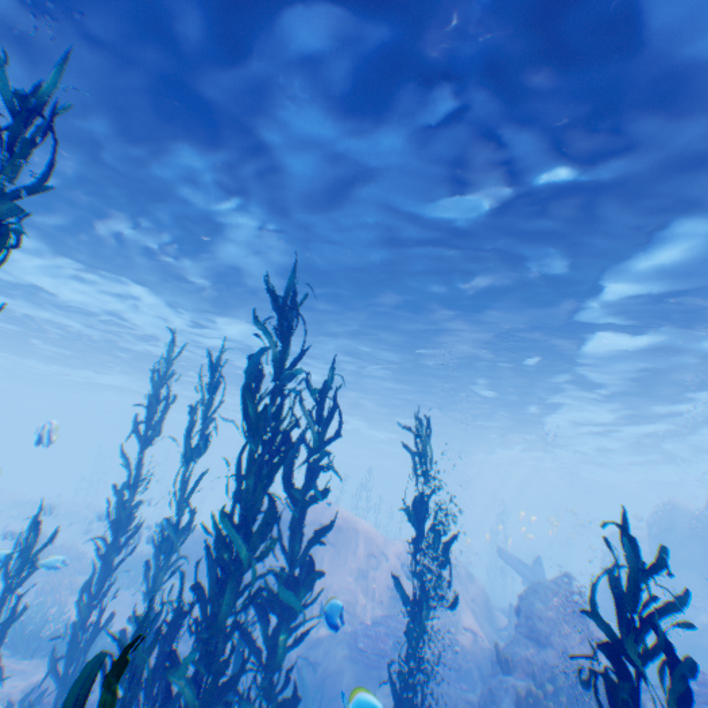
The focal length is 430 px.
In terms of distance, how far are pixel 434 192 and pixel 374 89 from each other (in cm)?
291

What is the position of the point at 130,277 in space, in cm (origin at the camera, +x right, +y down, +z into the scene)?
(-900, -317, 1778)

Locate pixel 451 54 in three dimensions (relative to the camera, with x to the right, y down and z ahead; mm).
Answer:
(1569, -4818, 6578)

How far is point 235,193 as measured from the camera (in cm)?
1115

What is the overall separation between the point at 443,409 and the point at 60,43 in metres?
28.8

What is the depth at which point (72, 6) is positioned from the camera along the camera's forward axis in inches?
277

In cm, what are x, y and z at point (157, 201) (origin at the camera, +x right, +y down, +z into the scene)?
(-548, -431, 1215)

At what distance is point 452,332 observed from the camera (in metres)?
17.6

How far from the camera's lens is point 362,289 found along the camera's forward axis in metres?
15.2

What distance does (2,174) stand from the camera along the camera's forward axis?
3967 millimetres

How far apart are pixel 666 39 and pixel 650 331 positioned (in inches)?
438

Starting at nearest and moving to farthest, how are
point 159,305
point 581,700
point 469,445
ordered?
point 581,700 → point 159,305 → point 469,445

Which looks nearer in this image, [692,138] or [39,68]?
[692,138]

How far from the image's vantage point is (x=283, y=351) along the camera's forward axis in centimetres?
615

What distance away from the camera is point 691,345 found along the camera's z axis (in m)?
15.0

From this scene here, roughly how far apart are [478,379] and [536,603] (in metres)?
12.8

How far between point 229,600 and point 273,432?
212 centimetres

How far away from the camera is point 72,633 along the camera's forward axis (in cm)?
793

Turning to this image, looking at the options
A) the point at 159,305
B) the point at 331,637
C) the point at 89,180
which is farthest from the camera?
the point at 159,305

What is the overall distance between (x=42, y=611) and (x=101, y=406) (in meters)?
60.2

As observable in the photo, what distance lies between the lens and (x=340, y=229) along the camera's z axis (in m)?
11.9

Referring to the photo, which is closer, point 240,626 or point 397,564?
point 240,626

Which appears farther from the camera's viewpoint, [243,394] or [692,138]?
[692,138]
